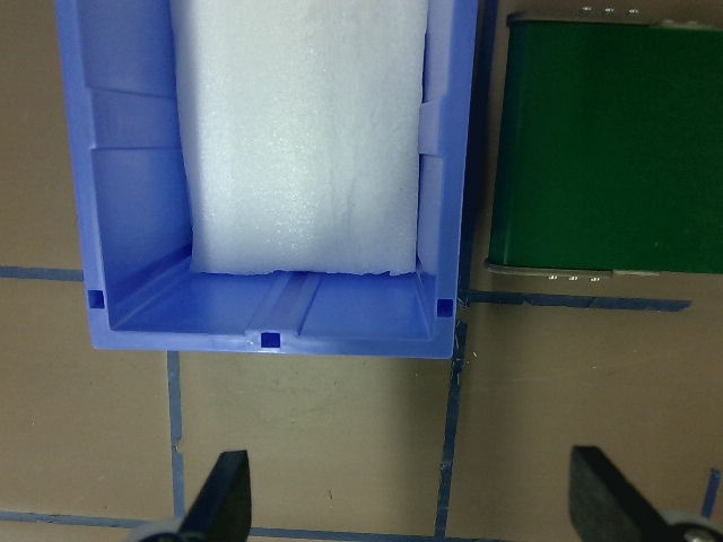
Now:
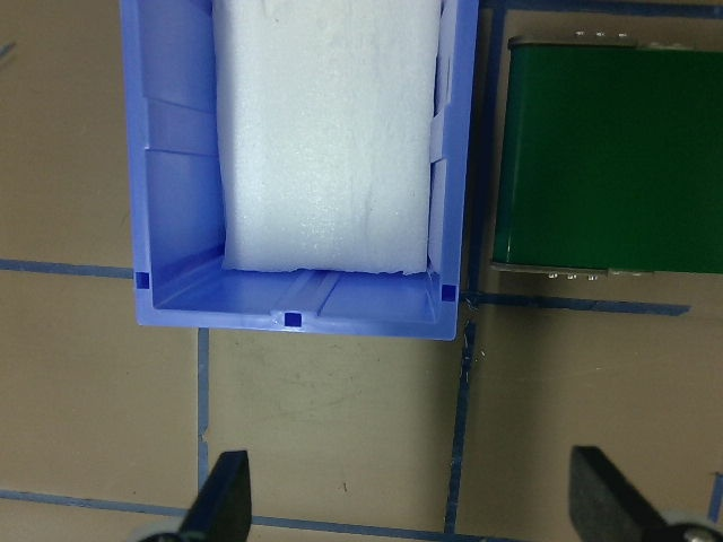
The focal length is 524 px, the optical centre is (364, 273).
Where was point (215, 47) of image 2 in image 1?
[172, 22]
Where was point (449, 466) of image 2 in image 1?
[439, 471]
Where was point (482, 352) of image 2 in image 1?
[474, 353]
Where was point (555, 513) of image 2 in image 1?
[548, 513]
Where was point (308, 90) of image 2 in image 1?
[281, 72]
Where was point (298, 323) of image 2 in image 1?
[277, 343]
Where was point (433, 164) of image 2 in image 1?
[422, 155]
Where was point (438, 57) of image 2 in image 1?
[427, 33]
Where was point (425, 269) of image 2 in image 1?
[414, 269]
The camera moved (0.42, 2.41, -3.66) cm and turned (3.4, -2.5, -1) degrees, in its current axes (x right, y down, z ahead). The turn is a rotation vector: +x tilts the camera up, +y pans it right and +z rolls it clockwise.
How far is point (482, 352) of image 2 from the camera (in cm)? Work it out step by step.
Same point in image 1: (474, 353)
Lens distortion: small
Without the rotation = (474, 353) rotated by (-3.4, 2.5, 1) degrees = (498, 388)
Shift in y = 388 − 352 = 36 px
Pixels from centre = 388 − 273 = 115 px
Depth = (focal length × move down − pixels from centre × move ahead) / shift = (524 × 2.41 − 115 × (-3.66)) / 36 = (1262.84 − (-420.9)) / 36 = 1683.74 / 36 = 46.8 cm
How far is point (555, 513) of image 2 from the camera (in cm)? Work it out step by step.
Same point in image 1: (548, 513)
Lens distortion: small
Without the rotation = (548, 513) rotated by (-3.4, 2.5, 1) degrees = (575, 560)
Shift in y = 560 − 513 = 47 px
Pixels from centre = 560 − 273 = 287 px
Depth = (focal length × move down − pixels from centre × move ahead) / shift = (524 × 2.41 − 287 × (-3.66)) / 47 = (1262.84 − (-1050.42)) / 47 = 2313.26 / 47 = 49.2 cm
